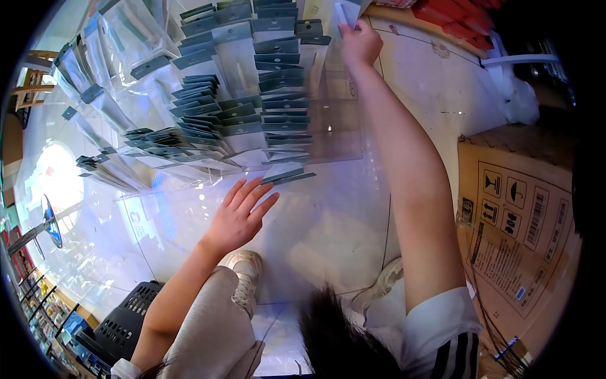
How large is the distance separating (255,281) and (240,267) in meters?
0.06

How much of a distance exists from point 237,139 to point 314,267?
0.40m

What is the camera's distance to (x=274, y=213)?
0.47 meters

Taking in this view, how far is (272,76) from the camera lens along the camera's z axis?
21.5cm

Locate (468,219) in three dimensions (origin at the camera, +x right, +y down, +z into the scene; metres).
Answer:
(0.592, 0.101, 0.444)

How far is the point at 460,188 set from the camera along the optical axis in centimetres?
46.8

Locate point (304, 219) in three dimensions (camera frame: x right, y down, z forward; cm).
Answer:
(3.2, 7.5, 47.8)

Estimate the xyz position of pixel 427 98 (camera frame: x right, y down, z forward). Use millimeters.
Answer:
(379, -255, 401)

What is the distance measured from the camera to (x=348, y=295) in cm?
56.8

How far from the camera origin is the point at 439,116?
0.41 metres

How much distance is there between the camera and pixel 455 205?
50.3 centimetres

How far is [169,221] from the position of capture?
247.7 cm

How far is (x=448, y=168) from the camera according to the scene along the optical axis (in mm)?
466

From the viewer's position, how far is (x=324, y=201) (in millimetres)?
470
